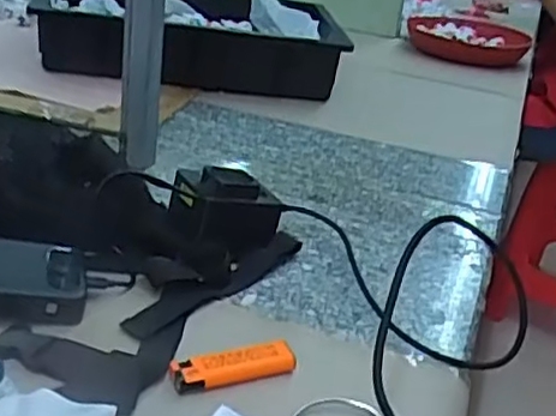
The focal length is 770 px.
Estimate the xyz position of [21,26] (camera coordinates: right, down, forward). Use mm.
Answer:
(-448, -316, 1337)

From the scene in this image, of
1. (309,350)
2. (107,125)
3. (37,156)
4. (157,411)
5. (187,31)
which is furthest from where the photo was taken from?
(187,31)

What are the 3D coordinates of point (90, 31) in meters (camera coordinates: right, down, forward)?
(-0.259, -0.244, 1.060)

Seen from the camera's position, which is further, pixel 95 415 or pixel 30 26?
pixel 30 26

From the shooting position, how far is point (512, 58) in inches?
60.21

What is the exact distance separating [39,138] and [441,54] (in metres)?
0.979

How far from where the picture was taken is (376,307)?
612 millimetres

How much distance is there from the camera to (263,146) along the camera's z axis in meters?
0.945

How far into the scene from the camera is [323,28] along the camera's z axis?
1.274 meters

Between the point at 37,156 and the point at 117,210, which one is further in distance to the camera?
the point at 37,156

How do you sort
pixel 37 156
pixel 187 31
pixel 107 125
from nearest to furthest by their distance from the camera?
pixel 37 156 < pixel 107 125 < pixel 187 31

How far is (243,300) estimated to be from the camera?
1.981ft

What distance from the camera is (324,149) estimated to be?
3.148 feet

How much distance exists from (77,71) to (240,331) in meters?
0.664

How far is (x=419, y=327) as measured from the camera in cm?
59.9

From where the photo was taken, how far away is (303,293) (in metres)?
0.626

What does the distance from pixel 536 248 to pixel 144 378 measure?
2.069 meters

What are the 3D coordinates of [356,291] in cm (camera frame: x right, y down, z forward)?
(6.4, 6.9, 63.5)

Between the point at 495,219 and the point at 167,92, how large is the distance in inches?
18.87

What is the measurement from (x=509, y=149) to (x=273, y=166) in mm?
760

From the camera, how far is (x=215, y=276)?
62.7 centimetres

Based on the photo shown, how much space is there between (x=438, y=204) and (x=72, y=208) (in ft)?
1.368

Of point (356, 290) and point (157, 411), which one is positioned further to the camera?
point (356, 290)
